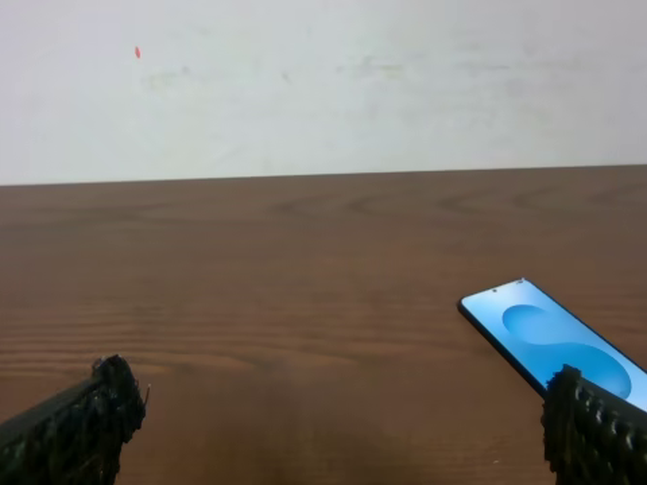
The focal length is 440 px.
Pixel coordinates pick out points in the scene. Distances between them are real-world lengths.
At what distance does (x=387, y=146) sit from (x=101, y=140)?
14.66 inches

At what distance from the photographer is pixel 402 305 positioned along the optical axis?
1.215 ft

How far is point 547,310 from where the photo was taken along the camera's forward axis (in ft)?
1.127

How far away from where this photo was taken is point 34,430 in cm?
7.2

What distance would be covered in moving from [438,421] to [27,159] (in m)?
0.598

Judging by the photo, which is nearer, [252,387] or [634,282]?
[252,387]

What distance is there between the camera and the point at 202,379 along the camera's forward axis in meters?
0.310

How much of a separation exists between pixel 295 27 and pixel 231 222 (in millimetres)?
240

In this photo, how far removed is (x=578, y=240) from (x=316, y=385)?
12.71 inches

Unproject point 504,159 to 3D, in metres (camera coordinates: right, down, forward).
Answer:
(0.253, -0.116, 0.600)

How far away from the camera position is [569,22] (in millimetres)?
513

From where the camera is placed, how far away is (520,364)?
0.302m

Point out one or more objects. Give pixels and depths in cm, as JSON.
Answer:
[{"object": "pale wall", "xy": [337, 81], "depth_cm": 54.3}]

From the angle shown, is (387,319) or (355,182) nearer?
(387,319)

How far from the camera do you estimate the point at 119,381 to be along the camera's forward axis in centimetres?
9.7

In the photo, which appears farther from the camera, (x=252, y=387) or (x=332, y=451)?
(x=252, y=387)

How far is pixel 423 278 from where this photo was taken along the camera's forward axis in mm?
400

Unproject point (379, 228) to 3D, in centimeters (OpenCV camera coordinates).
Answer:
(6.2, -1.6, 48.0)
